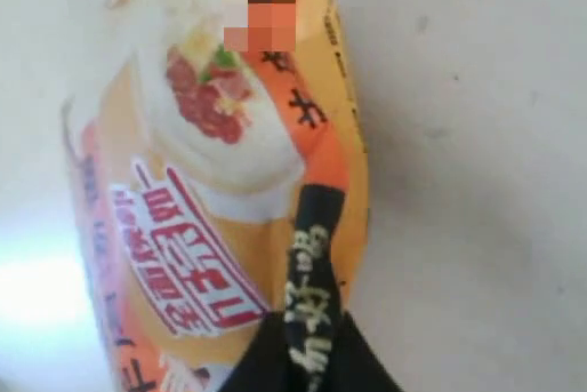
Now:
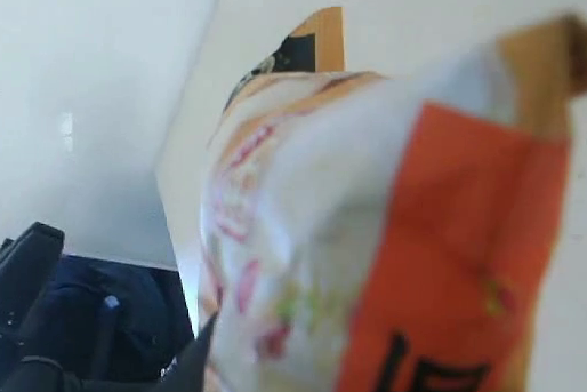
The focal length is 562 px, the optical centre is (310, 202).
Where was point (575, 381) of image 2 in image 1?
[471, 381]
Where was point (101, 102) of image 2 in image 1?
out of view
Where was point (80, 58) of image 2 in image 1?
out of view
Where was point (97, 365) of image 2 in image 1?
out of view
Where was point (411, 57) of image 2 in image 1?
out of view
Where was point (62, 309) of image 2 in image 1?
out of view
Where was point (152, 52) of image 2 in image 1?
out of view
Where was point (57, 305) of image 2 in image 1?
out of view
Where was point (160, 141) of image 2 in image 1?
out of view
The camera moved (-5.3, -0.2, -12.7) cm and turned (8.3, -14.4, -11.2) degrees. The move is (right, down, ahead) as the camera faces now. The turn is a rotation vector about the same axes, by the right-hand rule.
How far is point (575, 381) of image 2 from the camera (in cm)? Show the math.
Match in image 1: (471, 381)
Lens distortion: small
Corrected for the turn = (471, 381) rotated by (-8.3, 14.4, 11.2) degrees = (601, 551)
Disparity in y = 551 - 381 = 170 px
Pixels from centre = 551 - 202 = 349 px
Depth = (focal length * move down - pixels from centre * move ahead) / disparity = (562 * (-0.2) - 349 * (-12.7)) / 170 = (-112.4 - (-4432.3)) / 170 = 4319.9 / 170 = 25.4 cm
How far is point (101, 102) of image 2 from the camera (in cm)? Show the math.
Match in image 1: out of view, so can't triangulate
Depth by eye ≈ 83.1 cm
